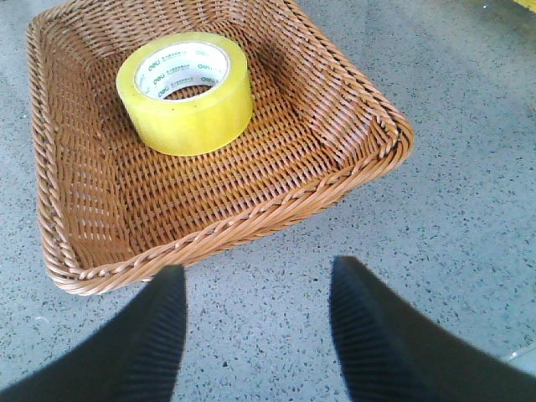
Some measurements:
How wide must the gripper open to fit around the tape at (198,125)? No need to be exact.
10 centimetres
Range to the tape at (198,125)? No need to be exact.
32 centimetres
